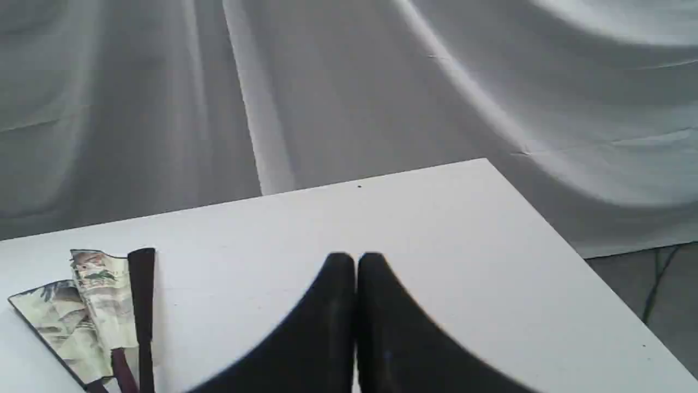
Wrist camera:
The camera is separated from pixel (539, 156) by 1.43m.
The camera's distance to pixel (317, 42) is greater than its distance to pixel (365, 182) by 0.63m.
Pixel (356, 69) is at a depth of 1.34m.
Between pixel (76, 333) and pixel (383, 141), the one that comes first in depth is pixel (76, 333).
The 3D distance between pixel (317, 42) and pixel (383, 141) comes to 0.33m.
